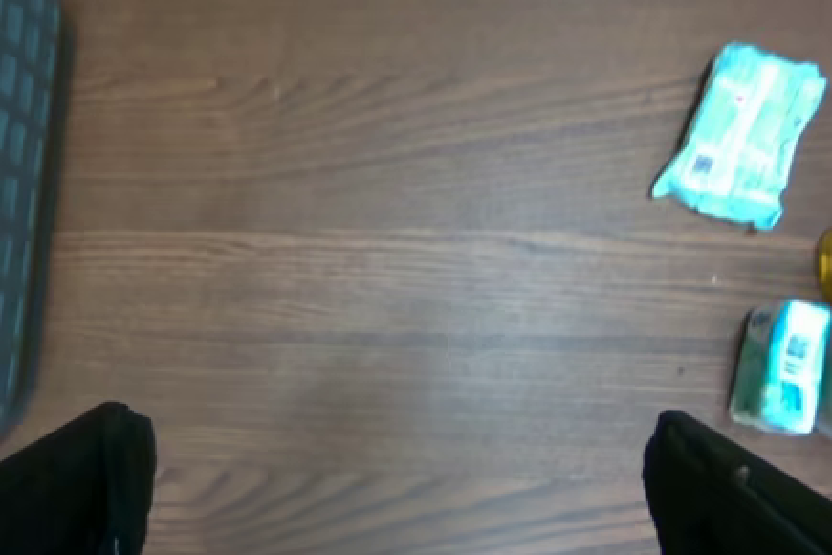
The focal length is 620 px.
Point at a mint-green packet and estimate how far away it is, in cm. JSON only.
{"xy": [727, 171], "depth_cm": 41.6}
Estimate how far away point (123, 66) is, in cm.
48.8
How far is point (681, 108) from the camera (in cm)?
45.3
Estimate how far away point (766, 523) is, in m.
0.07
